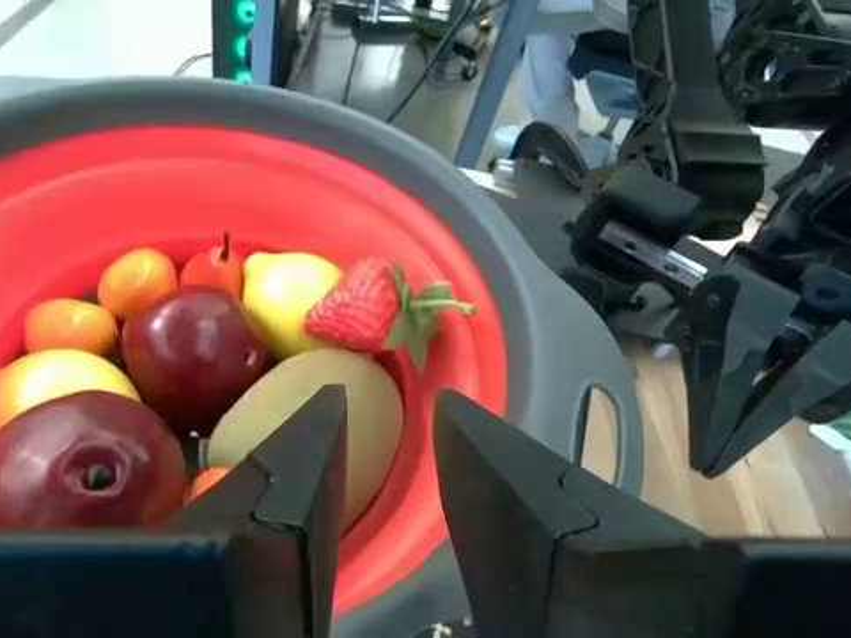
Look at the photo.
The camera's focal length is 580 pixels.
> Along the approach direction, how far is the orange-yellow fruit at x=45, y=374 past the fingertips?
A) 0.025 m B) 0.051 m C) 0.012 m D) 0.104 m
B
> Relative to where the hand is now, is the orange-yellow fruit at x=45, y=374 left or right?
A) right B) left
B
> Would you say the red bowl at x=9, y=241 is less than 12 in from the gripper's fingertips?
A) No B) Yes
B
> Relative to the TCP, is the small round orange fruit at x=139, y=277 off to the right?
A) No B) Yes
A
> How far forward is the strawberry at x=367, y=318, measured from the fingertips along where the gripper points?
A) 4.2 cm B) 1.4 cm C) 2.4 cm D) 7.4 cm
D
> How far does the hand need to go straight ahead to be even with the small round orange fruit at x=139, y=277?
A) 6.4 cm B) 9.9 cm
B
